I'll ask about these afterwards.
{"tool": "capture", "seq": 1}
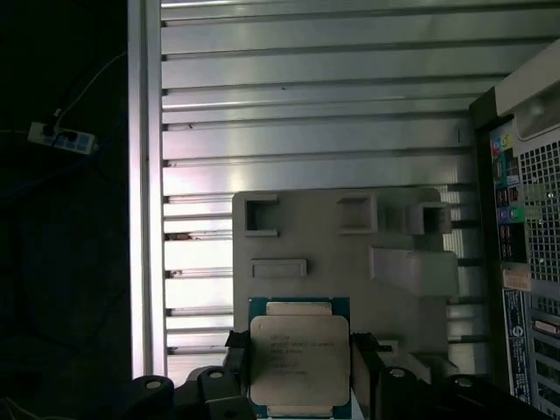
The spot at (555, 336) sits 29.3 cm from the camera.
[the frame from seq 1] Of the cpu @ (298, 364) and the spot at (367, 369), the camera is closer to the spot at (367, 369).
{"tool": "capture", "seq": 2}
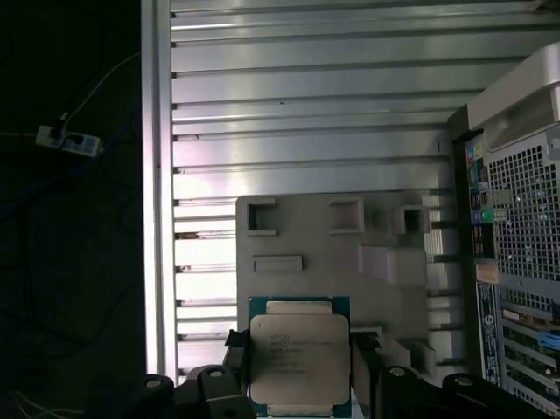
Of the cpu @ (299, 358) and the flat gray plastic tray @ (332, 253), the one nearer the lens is the cpu.
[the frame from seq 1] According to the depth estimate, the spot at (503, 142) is 32.9 cm from the camera.
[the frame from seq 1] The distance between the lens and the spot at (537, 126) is 28.7 cm.
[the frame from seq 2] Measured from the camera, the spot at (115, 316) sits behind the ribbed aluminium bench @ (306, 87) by 79.6 cm.
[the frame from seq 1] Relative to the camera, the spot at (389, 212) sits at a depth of 36.0 cm.
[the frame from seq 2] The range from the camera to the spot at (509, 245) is 32.7 cm.
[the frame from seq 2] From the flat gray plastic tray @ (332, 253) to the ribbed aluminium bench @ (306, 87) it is 20.3 cm.
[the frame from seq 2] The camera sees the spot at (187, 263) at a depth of 40.9 cm.
